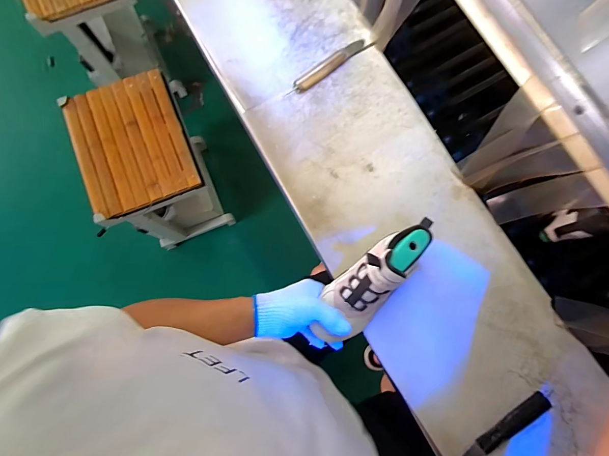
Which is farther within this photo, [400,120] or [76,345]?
[400,120]

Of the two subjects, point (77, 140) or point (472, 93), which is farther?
point (77, 140)

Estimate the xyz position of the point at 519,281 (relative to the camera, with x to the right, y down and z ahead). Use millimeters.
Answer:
(368, 91, 550)

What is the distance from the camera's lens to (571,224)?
54.3cm

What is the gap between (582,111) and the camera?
1.168ft

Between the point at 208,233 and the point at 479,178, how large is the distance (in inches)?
41.77

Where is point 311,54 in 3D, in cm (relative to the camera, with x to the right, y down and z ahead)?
(1.4, -34.0, 62.9)

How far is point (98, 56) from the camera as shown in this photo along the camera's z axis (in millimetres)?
1070

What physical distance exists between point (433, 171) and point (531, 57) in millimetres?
229

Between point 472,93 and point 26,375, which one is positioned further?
point 472,93

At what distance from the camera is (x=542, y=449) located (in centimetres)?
50.1

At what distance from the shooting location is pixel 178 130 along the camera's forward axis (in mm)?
876

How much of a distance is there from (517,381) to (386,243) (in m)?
0.32

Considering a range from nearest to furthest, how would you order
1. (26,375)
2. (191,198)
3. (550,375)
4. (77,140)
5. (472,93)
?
(26,375) < (550,375) < (472,93) < (77,140) < (191,198)

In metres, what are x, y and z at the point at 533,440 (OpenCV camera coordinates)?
(0.363, 0.336, 0.508)

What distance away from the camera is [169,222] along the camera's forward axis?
3.596 feet

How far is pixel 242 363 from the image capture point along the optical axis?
1.331 feet

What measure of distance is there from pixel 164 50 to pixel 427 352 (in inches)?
61.79

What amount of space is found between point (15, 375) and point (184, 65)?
4.933 feet

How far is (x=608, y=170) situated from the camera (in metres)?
0.36

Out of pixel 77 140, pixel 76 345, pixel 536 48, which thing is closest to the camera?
pixel 76 345

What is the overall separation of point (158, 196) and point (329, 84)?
52.3cm

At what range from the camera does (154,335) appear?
1.147 feet
